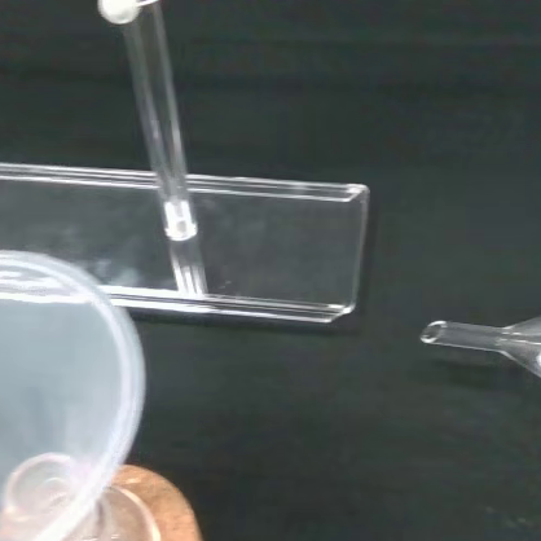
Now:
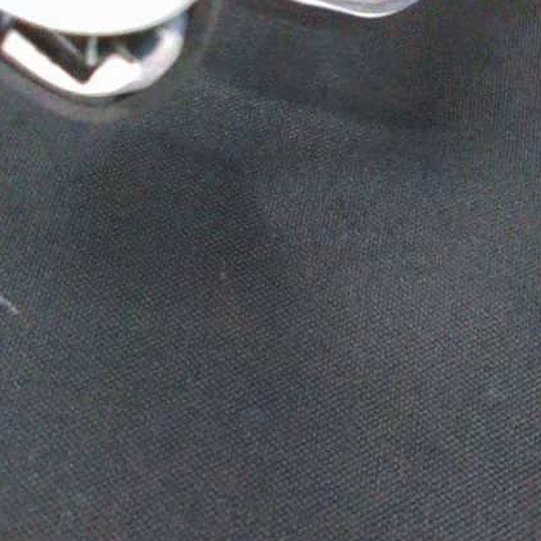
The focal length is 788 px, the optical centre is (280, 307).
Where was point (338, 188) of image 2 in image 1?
out of view
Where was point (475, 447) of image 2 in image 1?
out of view
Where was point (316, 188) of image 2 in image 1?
out of view
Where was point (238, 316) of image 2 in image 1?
out of view
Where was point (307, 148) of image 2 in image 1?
out of view
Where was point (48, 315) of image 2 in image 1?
out of view
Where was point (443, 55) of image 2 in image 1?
out of view
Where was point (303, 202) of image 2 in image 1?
out of view
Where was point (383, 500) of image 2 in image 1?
out of view
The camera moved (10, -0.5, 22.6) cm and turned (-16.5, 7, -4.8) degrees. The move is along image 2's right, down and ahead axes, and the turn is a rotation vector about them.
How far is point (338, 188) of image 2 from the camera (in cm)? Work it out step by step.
In image 1: out of view, so can't triangulate
Depth by eye ≈ 13.5 cm
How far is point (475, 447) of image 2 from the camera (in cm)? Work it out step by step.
In image 1: out of view, so can't triangulate
Depth by eye ≈ 11.9 cm
